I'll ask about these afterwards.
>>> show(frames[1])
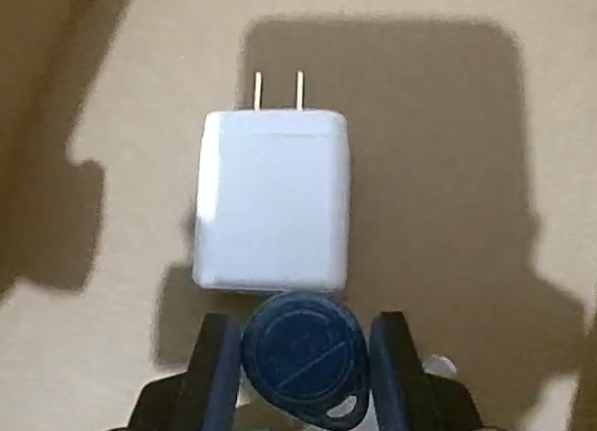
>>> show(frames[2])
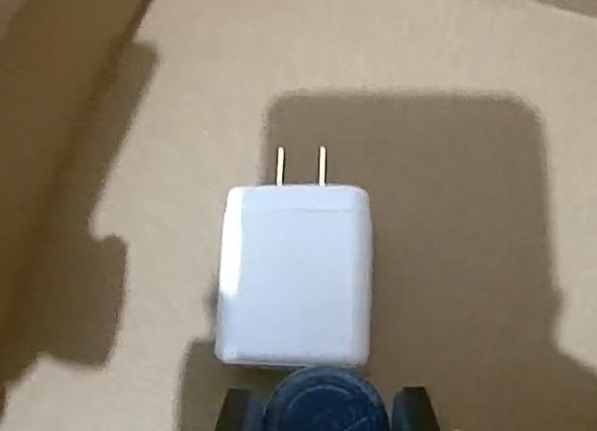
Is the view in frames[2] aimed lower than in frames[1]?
no
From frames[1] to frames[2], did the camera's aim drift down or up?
up
